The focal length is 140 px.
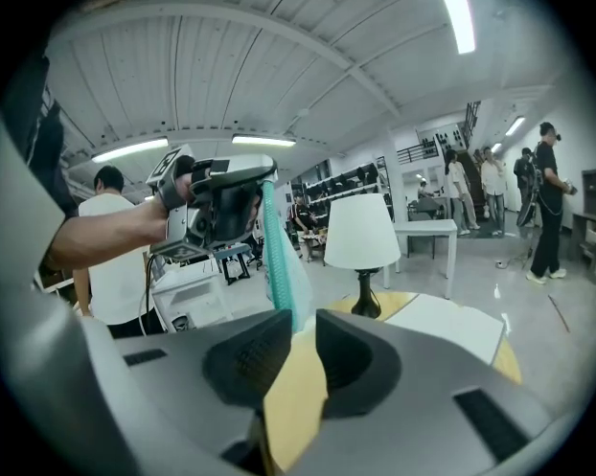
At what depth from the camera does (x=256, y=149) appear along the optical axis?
313.7cm

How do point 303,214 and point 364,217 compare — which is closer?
point 364,217

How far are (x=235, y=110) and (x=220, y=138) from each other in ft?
1.878

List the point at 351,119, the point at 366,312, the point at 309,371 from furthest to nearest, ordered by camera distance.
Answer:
the point at 351,119 → the point at 366,312 → the point at 309,371

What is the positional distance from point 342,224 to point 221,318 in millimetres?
2053

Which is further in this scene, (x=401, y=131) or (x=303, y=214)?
(x=401, y=131)

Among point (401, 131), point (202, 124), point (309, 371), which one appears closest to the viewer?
point (309, 371)

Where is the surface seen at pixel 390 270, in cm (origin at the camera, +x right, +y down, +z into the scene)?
(147.2, 52.1, 204.9)

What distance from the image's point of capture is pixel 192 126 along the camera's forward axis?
1731 millimetres

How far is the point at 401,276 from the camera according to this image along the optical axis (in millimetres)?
1799

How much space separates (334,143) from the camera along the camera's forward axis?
331.9 centimetres

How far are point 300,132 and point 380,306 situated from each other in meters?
3.476

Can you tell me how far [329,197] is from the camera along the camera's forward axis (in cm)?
327.4

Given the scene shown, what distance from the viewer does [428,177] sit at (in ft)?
18.277

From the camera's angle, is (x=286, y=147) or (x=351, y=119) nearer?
(x=351, y=119)

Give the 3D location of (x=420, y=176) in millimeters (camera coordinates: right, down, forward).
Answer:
(6439, -3240, 5937)

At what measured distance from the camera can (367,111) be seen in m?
2.137

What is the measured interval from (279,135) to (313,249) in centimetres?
269.5

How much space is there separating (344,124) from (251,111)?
196.1cm

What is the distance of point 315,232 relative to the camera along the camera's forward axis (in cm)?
309.7

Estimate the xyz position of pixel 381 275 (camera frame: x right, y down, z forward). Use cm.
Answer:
(129.7, 58.1, 202.3)

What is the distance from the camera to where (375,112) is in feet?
7.058

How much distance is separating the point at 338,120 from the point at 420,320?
11.331 ft
